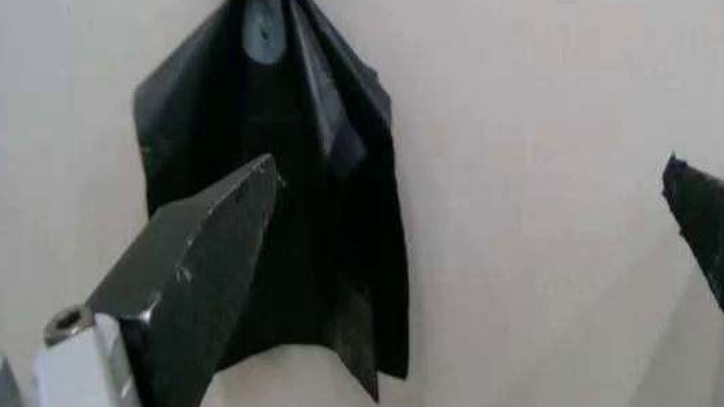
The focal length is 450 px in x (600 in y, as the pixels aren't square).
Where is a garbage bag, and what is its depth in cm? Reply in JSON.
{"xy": [265, 78], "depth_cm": 48.8}
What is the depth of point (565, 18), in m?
0.49
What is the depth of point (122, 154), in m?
0.54
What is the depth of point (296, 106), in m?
0.49
